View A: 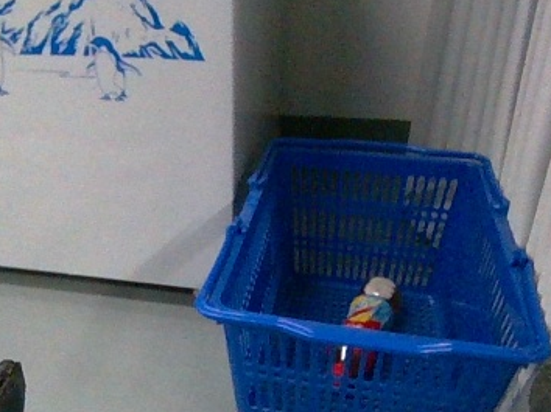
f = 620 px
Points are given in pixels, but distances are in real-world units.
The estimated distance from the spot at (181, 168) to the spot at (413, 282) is 431 millimeters.
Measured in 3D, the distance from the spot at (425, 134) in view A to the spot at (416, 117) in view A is 39 millimeters.
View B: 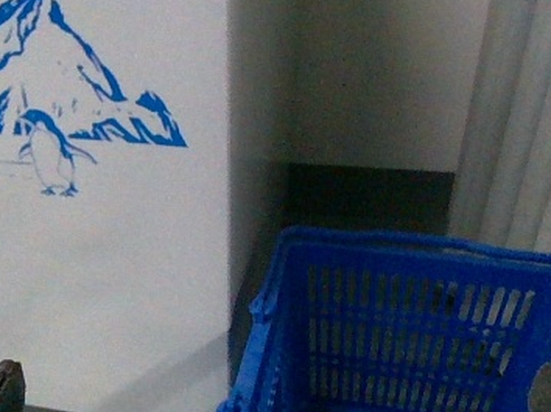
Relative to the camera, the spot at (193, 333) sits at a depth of 632 millimeters.
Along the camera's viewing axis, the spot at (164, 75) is 501 millimeters out.
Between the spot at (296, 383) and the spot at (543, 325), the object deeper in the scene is the spot at (296, 383).
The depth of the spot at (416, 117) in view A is 1282 millimeters.
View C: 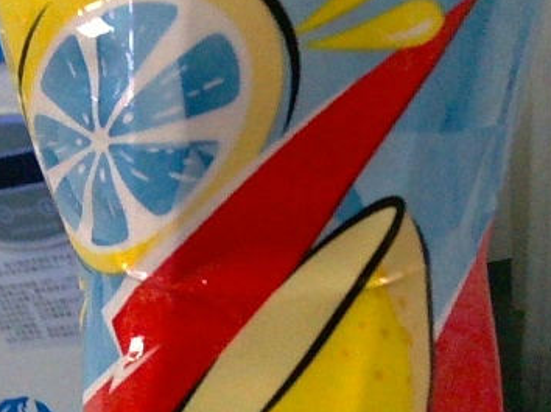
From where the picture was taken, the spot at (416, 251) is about 63 millimeters away.
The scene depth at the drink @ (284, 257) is 60 millimeters.
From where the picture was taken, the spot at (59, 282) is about 346 millimeters away.
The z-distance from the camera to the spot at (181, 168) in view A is 819 millimeters.
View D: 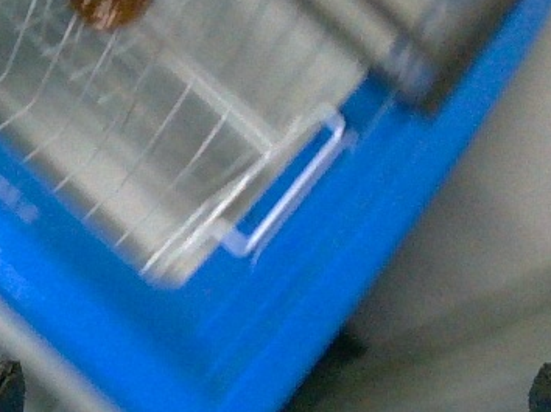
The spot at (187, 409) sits 253 millimeters from the camera.
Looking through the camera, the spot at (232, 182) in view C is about 59 millimeters away.
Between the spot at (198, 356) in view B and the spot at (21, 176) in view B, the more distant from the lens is the spot at (198, 356) in view B.
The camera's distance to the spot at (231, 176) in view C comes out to 59 millimeters.
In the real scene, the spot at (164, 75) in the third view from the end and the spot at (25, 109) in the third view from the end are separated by 128 millimeters, point to point.
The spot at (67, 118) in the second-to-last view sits 62 millimeters from the camera.
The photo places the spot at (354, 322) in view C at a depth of 60 millimeters.
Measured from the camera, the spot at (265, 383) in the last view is 272 millimeters away.
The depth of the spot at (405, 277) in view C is 62 millimeters.
